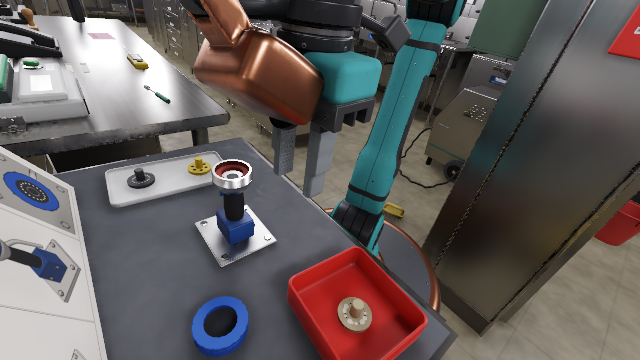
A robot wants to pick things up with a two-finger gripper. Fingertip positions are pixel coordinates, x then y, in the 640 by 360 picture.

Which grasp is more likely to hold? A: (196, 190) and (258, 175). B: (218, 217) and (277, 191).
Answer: A

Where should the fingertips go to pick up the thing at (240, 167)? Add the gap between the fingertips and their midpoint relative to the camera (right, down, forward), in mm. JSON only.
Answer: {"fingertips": [[205, 195], [256, 179]], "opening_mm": 74, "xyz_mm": [-121, 10, 378]}

